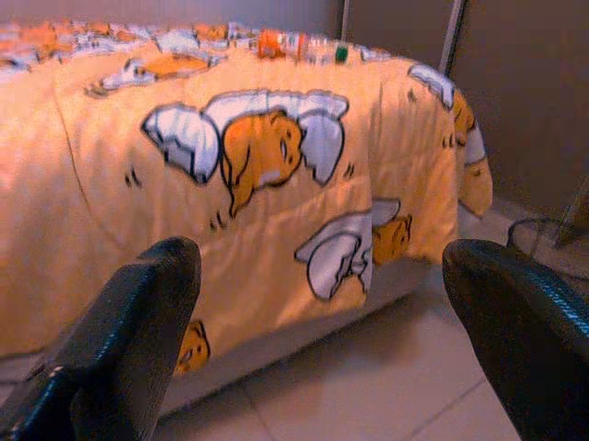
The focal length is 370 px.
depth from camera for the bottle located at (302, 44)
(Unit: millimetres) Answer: 730 mm.
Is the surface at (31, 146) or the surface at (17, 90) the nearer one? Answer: The surface at (31, 146).
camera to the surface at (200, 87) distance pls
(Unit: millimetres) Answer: 577 mm.
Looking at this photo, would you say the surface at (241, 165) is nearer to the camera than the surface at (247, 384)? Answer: Yes.
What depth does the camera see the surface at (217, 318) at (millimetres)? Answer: 612 mm.
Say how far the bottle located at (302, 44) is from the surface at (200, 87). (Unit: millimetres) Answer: 260 mm.
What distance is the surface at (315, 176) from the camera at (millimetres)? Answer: 612 mm.
